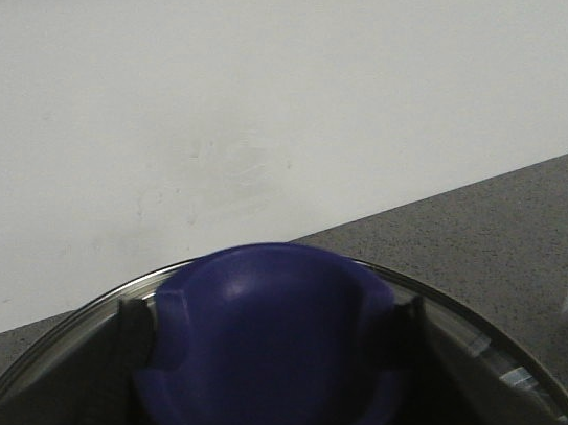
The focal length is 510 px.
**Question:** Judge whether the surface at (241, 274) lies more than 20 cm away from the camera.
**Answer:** No.

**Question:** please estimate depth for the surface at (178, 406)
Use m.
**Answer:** About 0.10 m.

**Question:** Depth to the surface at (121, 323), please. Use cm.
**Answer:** About 10 cm.

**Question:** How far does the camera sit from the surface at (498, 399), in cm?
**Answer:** About 8 cm.

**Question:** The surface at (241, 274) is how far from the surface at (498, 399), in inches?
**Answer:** About 3 in.

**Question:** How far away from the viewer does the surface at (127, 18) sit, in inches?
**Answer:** About 12 in.

